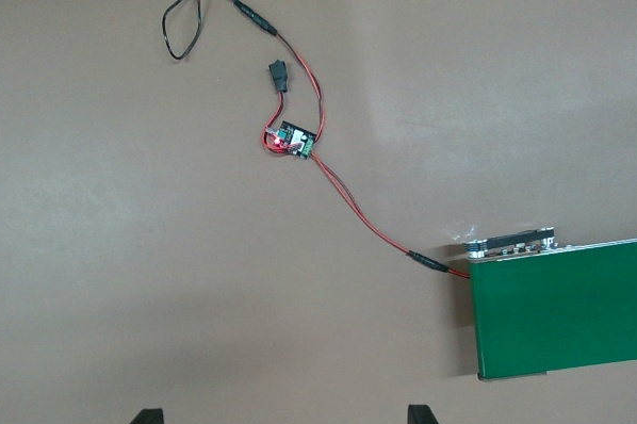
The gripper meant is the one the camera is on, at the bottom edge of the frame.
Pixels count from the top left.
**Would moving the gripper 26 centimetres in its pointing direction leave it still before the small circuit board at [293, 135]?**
yes

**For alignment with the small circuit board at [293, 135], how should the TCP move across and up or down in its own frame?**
1.8 centimetres left; 19.2 centimetres up

